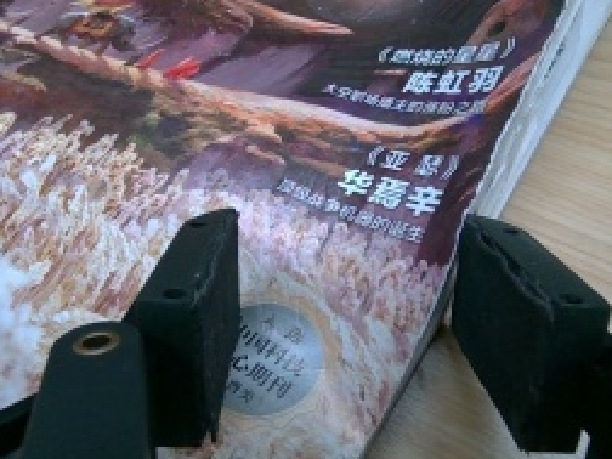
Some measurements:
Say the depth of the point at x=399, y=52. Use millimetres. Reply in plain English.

Measured from the camera, the point at x=399, y=52 is 146 millimetres away.

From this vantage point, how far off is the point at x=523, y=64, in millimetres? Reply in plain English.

The depth of the point at x=523, y=64 is 125 millimetres.

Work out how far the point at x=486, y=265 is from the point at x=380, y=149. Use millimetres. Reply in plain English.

The Euclidean distance from the point at x=486, y=265 to the point at x=380, y=149 measures 44 millimetres.

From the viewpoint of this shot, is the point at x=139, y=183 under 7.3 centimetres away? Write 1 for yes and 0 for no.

0

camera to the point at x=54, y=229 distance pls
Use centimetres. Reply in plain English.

The z-distance from the camera to the point at x=54, y=229 is 11.3 centimetres.

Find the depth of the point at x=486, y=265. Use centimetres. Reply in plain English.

Seen from the camera, the point at x=486, y=265 lies at a depth of 8.4 centimetres.

